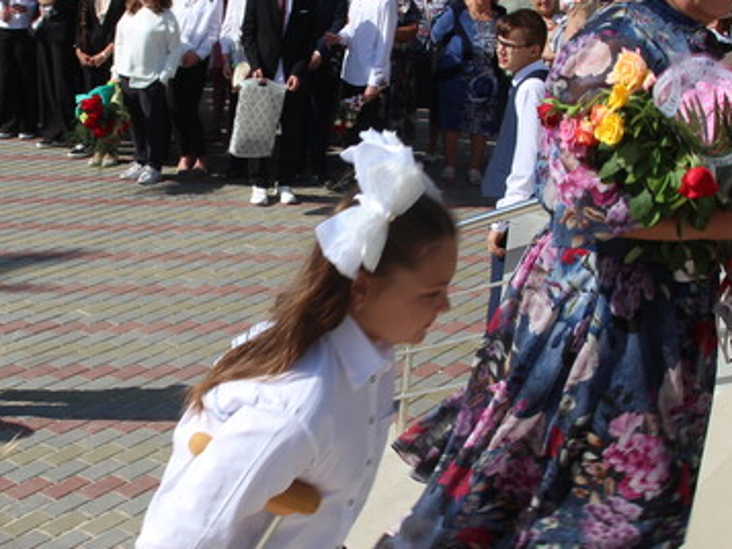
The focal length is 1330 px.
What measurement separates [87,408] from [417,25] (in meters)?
5.53

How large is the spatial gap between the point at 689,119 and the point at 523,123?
2.59 meters

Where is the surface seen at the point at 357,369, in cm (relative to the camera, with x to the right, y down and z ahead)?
(-2, 18, 246)

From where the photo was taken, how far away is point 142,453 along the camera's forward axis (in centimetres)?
587

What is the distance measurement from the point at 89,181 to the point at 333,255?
8.57m

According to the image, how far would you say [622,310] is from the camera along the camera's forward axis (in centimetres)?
312

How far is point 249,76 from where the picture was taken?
10138 millimetres

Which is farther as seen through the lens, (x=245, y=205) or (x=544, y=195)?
(x=245, y=205)

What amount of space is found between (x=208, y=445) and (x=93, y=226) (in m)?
7.16

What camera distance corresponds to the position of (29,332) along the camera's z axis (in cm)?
724

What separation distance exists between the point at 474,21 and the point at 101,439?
5.95 metres

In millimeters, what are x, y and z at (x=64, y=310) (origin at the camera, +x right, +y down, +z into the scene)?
(-1742, 208, 7593)

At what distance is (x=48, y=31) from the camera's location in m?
11.3

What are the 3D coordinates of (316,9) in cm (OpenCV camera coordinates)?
(-38, -205, 1023)

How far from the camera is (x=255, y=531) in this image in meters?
2.47

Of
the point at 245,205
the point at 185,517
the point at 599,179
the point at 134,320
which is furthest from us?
the point at 245,205

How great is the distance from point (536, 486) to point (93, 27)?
861 cm

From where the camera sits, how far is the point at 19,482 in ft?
18.3

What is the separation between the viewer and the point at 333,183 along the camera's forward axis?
35.6 ft

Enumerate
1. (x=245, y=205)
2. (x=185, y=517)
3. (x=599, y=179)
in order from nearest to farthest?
(x=185, y=517)
(x=599, y=179)
(x=245, y=205)

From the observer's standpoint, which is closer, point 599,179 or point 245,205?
point 599,179

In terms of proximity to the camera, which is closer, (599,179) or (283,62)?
(599,179)

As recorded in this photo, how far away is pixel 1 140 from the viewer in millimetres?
11920
